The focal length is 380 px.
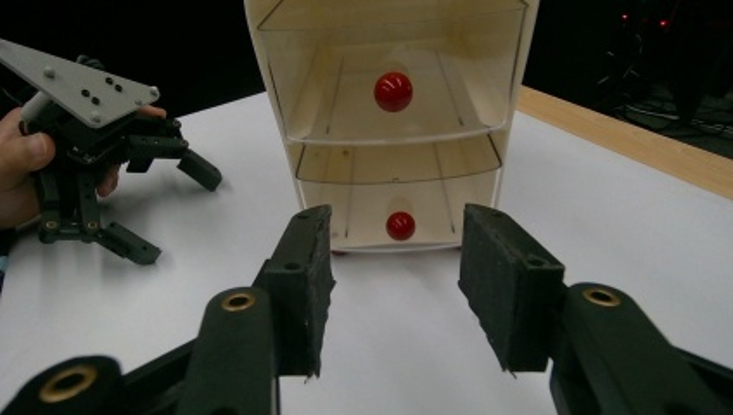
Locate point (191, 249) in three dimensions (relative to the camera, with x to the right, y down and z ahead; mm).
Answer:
(-140, 34, 301)

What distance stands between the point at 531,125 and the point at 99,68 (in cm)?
39.5

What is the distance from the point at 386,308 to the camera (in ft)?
0.792

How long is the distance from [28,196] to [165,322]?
0.155 metres

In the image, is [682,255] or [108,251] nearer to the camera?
[682,255]

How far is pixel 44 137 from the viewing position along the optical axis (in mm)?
258

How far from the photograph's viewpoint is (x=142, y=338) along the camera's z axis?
241 millimetres

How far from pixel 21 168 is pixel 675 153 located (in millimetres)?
561

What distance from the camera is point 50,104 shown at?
255 mm

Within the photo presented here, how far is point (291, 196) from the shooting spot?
34.3cm

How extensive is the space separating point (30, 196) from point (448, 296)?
320 mm

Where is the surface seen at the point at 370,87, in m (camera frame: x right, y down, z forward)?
(0.002, -0.059, 0.184)

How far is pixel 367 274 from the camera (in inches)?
10.41

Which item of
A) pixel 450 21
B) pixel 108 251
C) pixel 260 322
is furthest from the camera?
pixel 108 251

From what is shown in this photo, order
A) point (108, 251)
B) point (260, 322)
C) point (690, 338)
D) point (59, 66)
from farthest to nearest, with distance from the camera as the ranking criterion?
point (108, 251) > point (59, 66) > point (690, 338) > point (260, 322)

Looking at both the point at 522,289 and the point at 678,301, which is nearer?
the point at 522,289

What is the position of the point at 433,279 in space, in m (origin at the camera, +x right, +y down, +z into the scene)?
(0.046, 0.049, 0.256)

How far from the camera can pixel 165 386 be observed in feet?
0.201

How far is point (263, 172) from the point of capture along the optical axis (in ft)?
1.237

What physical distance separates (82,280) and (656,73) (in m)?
2.149

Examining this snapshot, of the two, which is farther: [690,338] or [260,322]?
[690,338]

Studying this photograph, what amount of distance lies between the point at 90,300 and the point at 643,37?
204.5 centimetres

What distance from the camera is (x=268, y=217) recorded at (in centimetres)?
32.3
